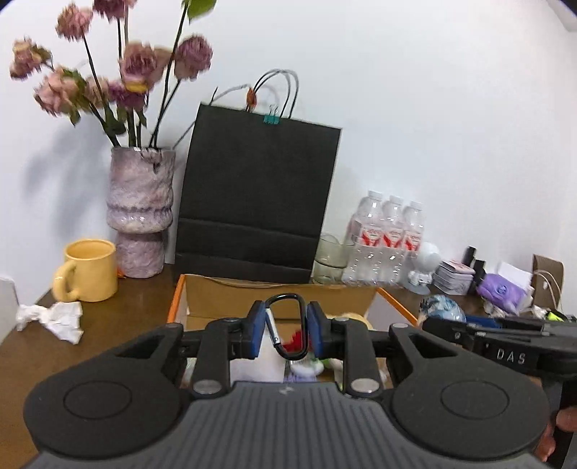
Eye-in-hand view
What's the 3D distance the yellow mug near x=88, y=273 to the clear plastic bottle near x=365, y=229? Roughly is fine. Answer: Approx. 55cm.
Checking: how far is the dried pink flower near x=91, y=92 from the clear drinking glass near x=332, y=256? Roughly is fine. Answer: Approx. 57cm.
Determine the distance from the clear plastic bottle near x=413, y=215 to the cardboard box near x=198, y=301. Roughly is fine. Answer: Approx. 53cm.
